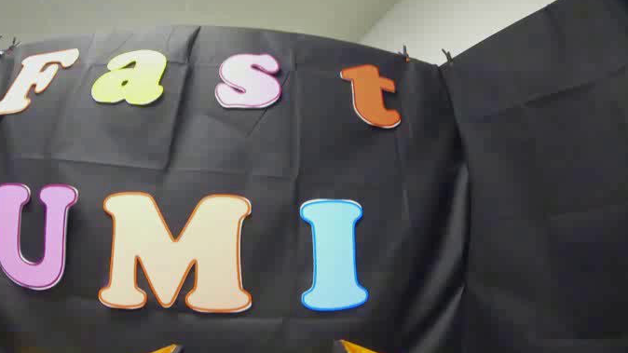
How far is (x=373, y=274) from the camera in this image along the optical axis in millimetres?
712

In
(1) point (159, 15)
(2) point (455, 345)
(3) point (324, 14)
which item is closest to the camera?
(2) point (455, 345)

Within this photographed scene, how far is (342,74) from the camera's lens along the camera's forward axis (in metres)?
1.022

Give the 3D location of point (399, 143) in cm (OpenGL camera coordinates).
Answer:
(28.1, 12.5, -94.6)

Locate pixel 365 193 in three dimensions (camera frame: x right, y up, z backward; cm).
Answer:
(14.5, -5.0, -81.8)

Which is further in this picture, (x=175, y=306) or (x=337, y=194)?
(x=337, y=194)

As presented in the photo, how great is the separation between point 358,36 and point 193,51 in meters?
2.105

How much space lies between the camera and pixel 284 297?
24.44 inches

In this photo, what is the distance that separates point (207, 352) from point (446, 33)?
1951mm

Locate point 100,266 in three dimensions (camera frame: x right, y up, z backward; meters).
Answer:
(-0.483, -0.225, -0.520)

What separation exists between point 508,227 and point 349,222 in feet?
1.643

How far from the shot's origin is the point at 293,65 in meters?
0.974

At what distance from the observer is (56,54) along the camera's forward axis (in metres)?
0.631

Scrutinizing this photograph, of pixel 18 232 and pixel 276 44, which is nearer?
pixel 18 232

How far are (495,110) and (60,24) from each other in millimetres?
3003

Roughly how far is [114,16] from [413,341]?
2.928 meters

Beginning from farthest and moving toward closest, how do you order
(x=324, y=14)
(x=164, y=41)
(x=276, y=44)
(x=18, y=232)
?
(x=324, y=14) > (x=276, y=44) > (x=164, y=41) > (x=18, y=232)

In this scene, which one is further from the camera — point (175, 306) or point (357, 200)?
point (357, 200)

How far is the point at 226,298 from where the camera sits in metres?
0.577

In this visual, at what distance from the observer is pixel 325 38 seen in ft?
3.663

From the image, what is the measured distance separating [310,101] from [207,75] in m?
0.338

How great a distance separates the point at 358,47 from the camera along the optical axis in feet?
3.820

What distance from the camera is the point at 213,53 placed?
2.955ft
